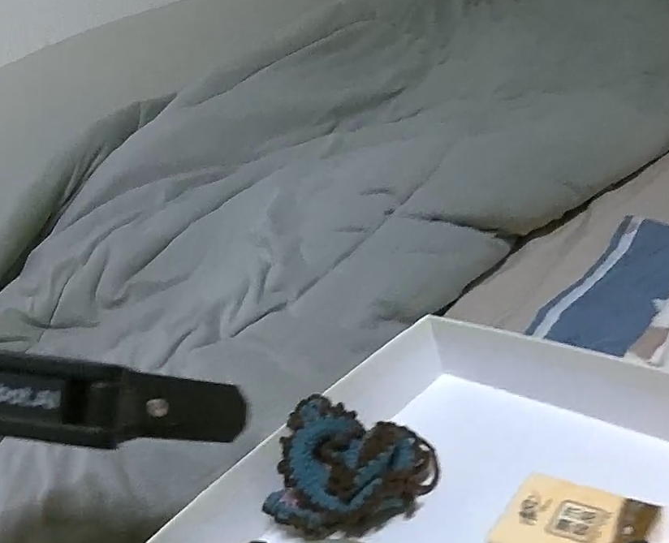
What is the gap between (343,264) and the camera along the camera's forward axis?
0.478 m

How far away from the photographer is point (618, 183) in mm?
672

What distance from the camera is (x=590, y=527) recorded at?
0.778ft

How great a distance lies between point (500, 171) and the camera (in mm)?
571

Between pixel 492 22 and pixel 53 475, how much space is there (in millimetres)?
855

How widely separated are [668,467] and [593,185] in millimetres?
422

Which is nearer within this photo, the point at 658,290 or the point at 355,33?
the point at 658,290

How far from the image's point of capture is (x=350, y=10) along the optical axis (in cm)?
83.4

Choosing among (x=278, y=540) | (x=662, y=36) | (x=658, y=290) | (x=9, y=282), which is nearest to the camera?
(x=278, y=540)

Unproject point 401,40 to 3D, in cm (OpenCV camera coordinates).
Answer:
(8.4, -34.5, 85.0)

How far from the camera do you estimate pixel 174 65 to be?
885 mm

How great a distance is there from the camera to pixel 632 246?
0.515m

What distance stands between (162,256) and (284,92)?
0.971 ft

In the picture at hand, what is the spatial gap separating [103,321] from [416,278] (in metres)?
0.291

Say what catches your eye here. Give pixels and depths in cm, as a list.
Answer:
- white box (644, 368): 29.8 cm

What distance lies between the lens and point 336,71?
77.8cm

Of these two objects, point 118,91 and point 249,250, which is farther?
point 118,91

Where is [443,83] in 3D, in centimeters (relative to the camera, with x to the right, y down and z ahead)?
(13.4, -25.4, 77.1)
